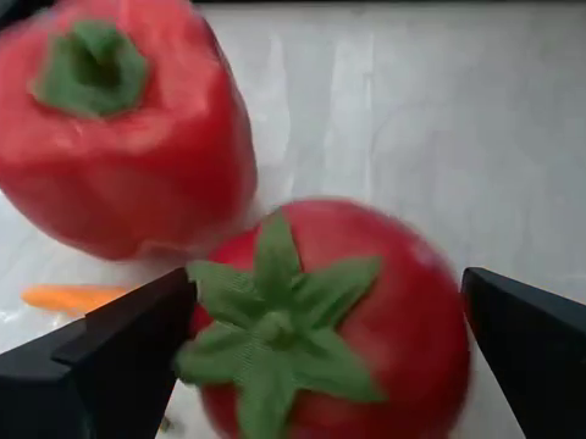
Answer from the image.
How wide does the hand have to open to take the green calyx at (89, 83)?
24 millimeters

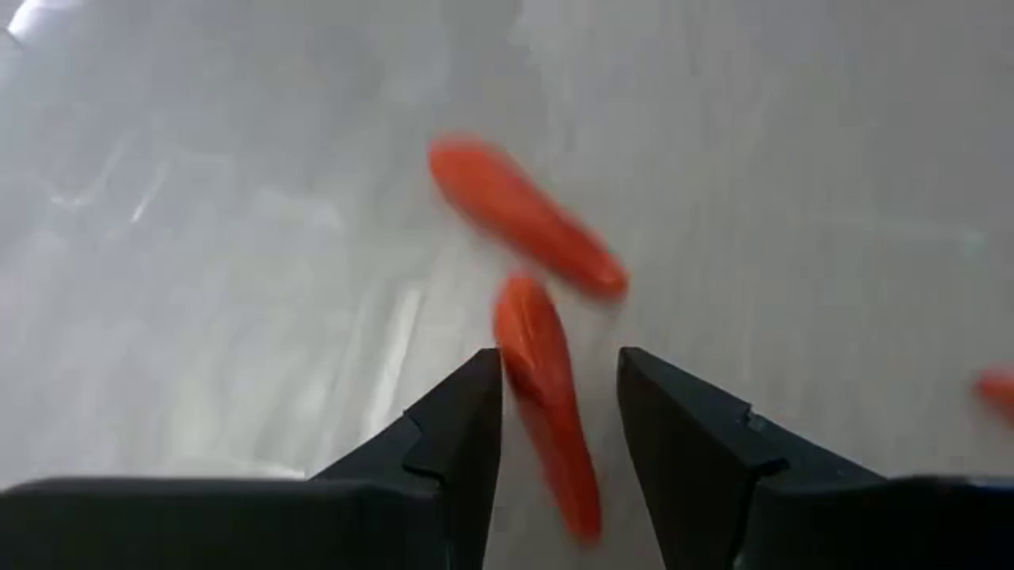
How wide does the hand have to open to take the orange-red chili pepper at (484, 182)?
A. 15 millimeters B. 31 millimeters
A.

